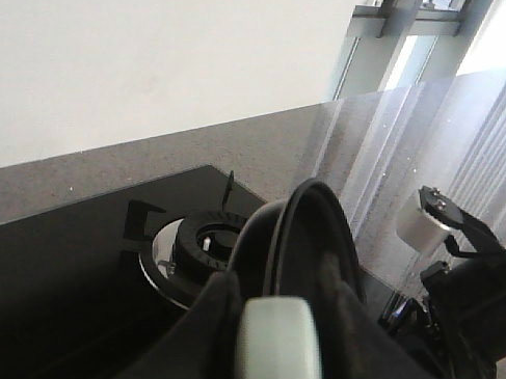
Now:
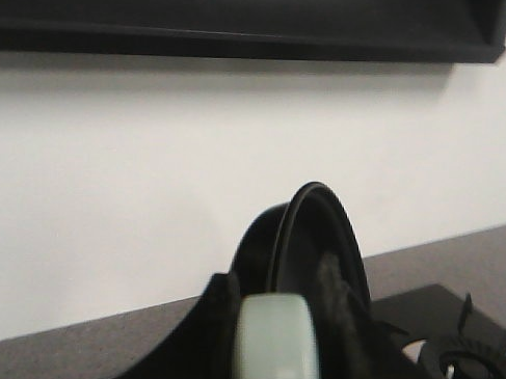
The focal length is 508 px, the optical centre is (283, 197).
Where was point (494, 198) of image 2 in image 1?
[273, 84]
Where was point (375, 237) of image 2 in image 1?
[149, 117]
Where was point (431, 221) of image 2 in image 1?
[211, 104]
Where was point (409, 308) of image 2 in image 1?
[178, 189]
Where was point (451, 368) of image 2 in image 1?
[208, 240]
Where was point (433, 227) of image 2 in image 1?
[213, 111]
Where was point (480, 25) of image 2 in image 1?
out of view
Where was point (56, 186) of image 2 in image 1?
out of view
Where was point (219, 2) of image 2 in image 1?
out of view
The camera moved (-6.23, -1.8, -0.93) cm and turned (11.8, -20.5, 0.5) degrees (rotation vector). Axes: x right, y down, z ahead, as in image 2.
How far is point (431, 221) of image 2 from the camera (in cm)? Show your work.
In image 1: (211, 104)
Lens distortion: small
With the camera's turn undone = (211, 104) rotated by (-11.8, 20.5, -0.5) degrees = (395, 210)
Parallax in x = 395 - 431 = -36 px
Pixels from centre = 395 - 283 = 112 px
Depth = (focal length * move right - pixels from centre * move ahead) / parallax = (508 * (-6.23) - 112 * (-0.93)) / (-36) = (-3164.84 - (-104.16)) / (-36) = -3060.68 / (-36) = 85.0 cm
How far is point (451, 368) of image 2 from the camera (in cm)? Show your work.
In image 1: (208, 240)
Lens distortion: small
With the camera's turn undone = (208, 240) rotated by (-11.8, 20.5, -0.5) degrees = (394, 351)
Parallax in x = 394 - 451 = -57 px
Pixels from centre = 394 - 283 = 111 px
Depth = (focal length * move right - pixels from centre * move ahead) / parallax = (508 * (-6.23) - 111 * (-0.93)) / (-57) = (-3164.84 - (-103.23)) / (-57) = -3061.61 / (-57) = 53.7 cm
